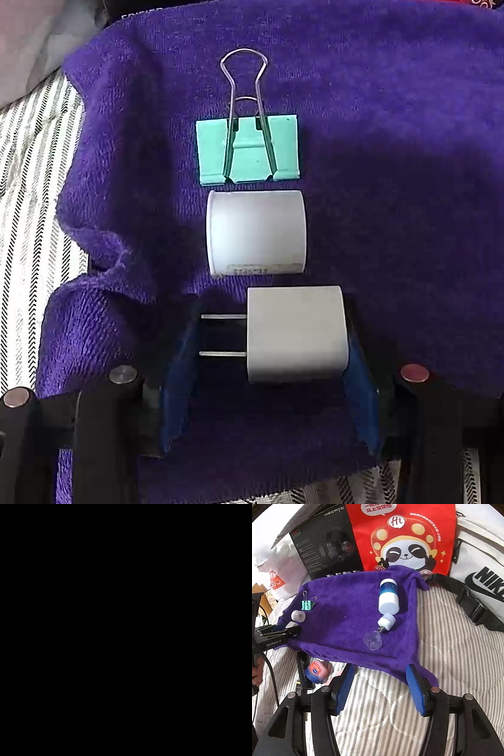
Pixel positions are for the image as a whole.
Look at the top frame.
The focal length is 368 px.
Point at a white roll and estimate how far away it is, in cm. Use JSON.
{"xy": [257, 232], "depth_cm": 11.2}
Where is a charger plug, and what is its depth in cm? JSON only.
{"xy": [296, 335], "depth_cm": 9.4}
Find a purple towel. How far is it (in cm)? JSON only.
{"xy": [423, 167], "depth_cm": 15.8}
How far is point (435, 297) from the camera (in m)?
0.126
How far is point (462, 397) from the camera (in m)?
0.066
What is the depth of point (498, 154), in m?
0.163
